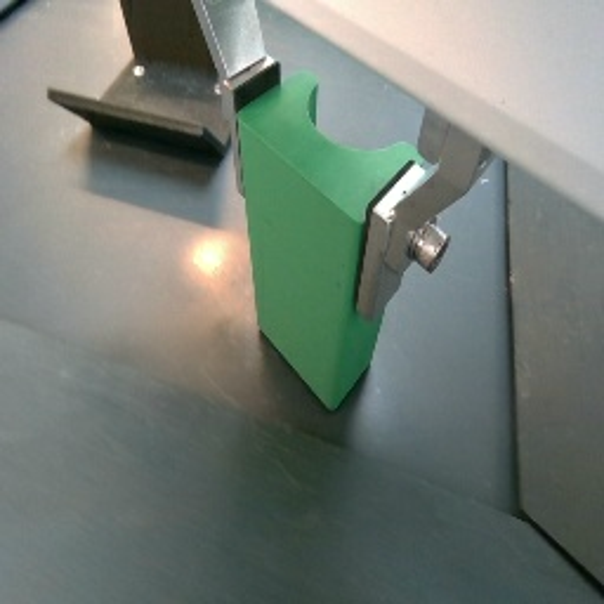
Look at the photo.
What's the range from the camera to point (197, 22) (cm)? approx. 30.0 cm
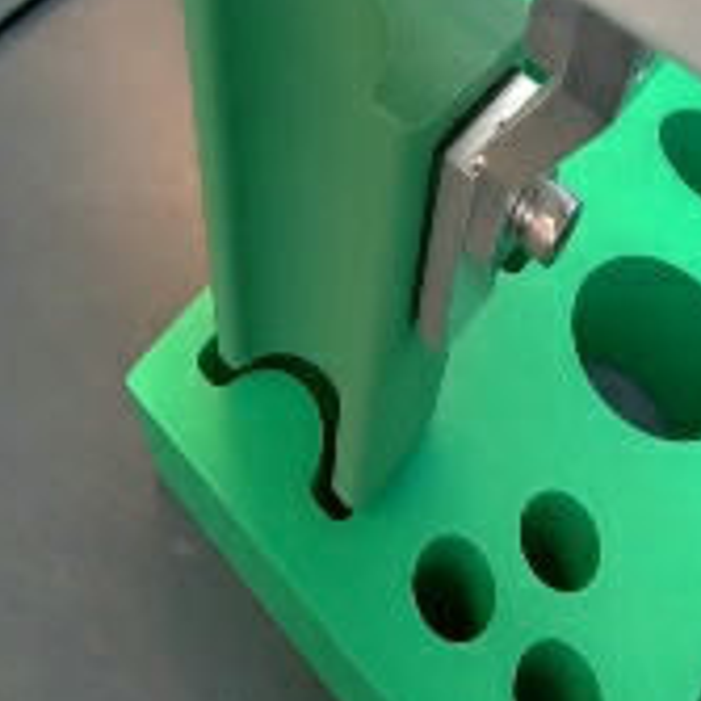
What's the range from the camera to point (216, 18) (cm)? approx. 13.2 cm
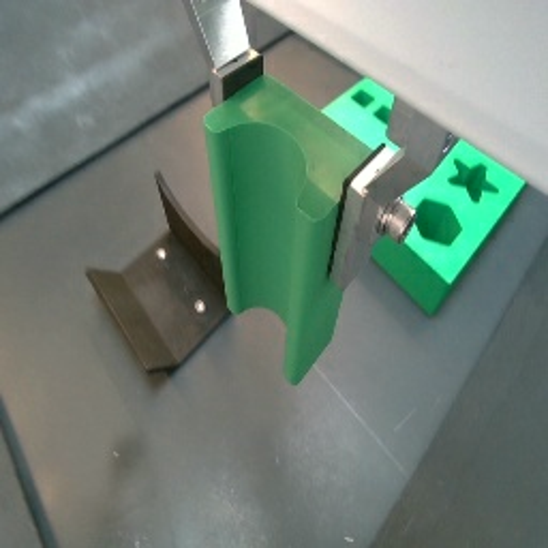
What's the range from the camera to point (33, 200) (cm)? approx. 45.2 cm
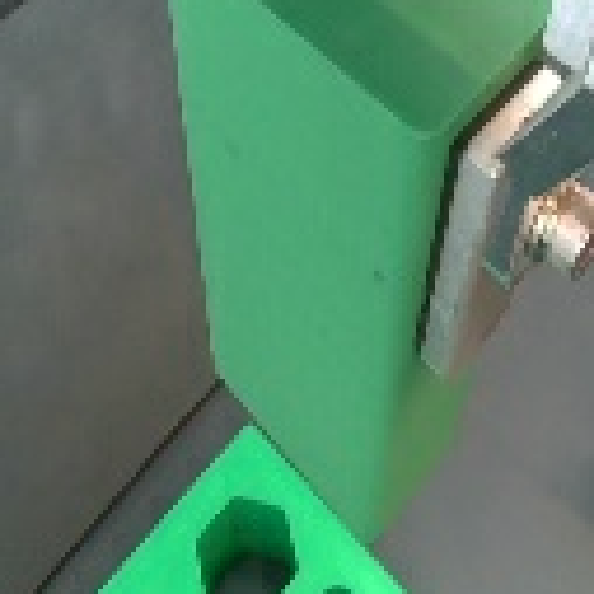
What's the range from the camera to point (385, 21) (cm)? approx. 11.8 cm
